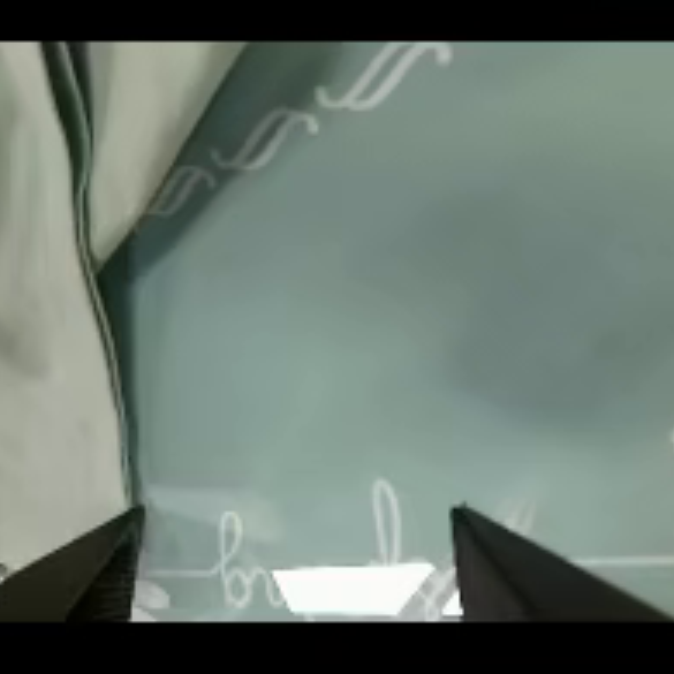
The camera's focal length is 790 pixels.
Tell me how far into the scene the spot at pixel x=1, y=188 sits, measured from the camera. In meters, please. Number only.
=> 0.261
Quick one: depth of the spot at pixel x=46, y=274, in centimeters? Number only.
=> 26.6
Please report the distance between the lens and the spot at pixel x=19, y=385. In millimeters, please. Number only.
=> 292
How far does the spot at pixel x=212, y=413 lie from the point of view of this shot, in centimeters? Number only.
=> 25.3
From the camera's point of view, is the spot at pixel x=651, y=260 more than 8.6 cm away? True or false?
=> True
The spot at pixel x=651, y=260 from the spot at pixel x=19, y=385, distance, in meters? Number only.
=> 0.226
